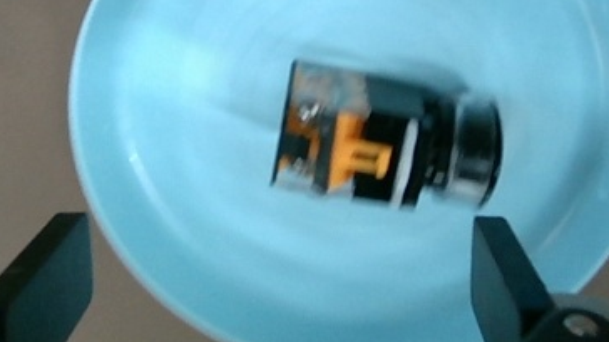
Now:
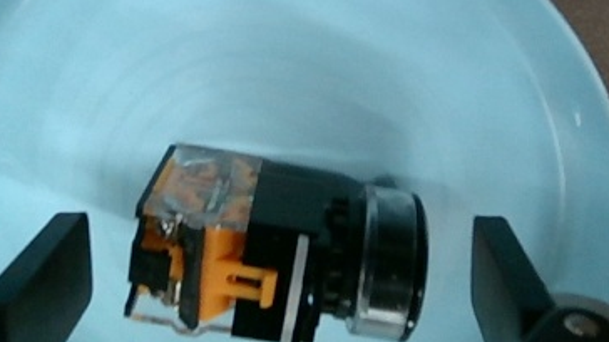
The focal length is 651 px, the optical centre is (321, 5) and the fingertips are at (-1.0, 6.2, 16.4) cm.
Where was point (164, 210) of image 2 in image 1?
[303, 103]
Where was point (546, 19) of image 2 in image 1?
out of view
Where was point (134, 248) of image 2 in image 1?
[282, 130]
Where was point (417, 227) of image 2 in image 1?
[495, 121]
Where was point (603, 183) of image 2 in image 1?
out of view
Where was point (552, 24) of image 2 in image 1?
out of view
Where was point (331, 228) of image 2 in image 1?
[433, 116]
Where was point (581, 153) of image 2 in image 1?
out of view
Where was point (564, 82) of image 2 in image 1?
out of view
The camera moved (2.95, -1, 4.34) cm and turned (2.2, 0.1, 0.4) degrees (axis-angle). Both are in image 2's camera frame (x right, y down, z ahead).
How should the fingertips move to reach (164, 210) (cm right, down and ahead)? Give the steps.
Same point in image 1: (303, 103)
Lens distortion: small
Corrected for the turn = (303, 103) rotated by (-2.2, -0.1, -0.4) degrees = (303, 129)
Shift in x = 303 - 164 = 139 px
Pixels from centre = 303 - 321 = -18 px
Depth = (focal length × move right - pixels from centre × move ahead) / shift = (651 × 2.95 - (-18) × 4.34) / 139 = (1920.45 - (-78.12)) / 139 = 1998.57 / 139 = 14.4 cm
Right of the camera = (x - centre x) × depth / focal length = (164 - 321) × 14.4 / 651 = -3.5 cm
Down from the camera = (y - centre y) × depth / focal length = (210 - 5) × 14.4 / 651 = 4.5 cm
From the fingertips = (right, down, depth) - fingertips = (-3.5, 4.5, 14.4) - (-1.0, 6.2, 16.4) = (-2.5, -1.7, -2.0) cm
Would the fingertips close on that exact spot? no
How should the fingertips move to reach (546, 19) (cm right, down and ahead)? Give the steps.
Same point in image 1: out of view, so can't triangulate
Depth by eye ≈ 14.8 cm
Right of the camera = (x - centre x) × depth / focal length = (546 - 321) × 14.8 / 651 = 5.1 cm
Down from the camera = (y - centre y) × depth / focal length = (19 - 5) × 14.8 / 651 = 0.3 cm
From the fingertips = (right, down, depth) - fingertips = (5.1, 0.3, 14.8) - (-1.0, 6.2, 16.4) = (6.1, -5.9, -1.6) cm
Would the fingertips close on that exact spot? no
